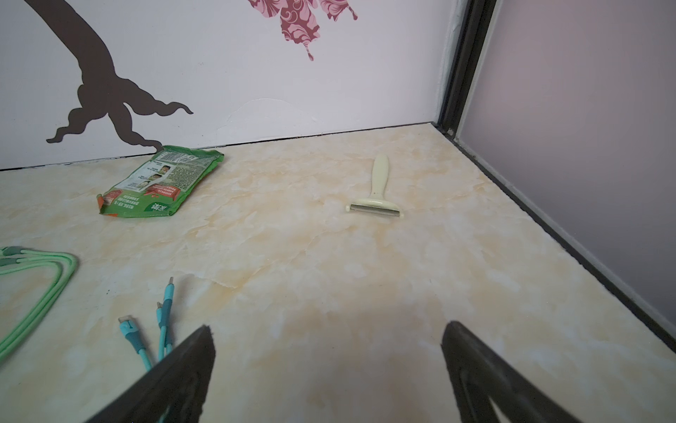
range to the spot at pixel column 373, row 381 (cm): 16.1
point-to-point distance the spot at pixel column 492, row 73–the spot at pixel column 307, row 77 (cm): 30.5
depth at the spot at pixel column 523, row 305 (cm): 19.1
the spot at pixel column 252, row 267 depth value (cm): 23.2
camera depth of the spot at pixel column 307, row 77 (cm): 42.4
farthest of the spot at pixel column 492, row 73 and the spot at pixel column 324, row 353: spot at pixel column 492, row 73
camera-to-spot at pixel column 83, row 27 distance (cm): 34.8
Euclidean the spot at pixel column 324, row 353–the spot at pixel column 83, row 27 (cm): 52.5
